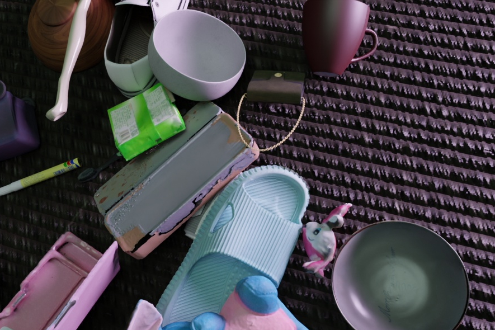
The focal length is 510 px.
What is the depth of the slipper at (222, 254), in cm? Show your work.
Opposite edges: (270, 165), (190, 321)
Physical size parallel to the image plane ≈ 21.6 cm
Size in the image = √((270 - 190)² + (321 - 165)²) = 175 px
Depth = focal length × physical size / size in the image = 510 × 21.6 / 175 = 62.9 cm
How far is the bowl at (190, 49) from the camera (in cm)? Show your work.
Opposite edges: (147, 55), (246, 55)
Physical size parallel to the image plane ≈ 13.6 cm
Size in the image = 246 - 147 = 99 px
Depth = focal length × physical size / size in the image = 510 × 13.6 / 99 = 70.1 cm
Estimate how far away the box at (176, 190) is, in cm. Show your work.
Opposite edges: (108, 232), (235, 121)
Physical size parallel to the image plane ≈ 22.3 cm
Size in the image = √((235 - 108)² + (232 - 121)²) = 169 px
Depth = focal length × physical size / size in the image = 510 × 22.3 / 169 = 67.3 cm
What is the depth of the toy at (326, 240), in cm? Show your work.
Opposite edges: (346, 203), (320, 276)
Physical size parallel to the image plane ≈ 9.6 cm
Size in the image = √((346 - 320)² + (276 - 203)²) = 77 px
Depth = focal length × physical size / size in the image = 510 × 9.6 / 77 = 63.6 cm
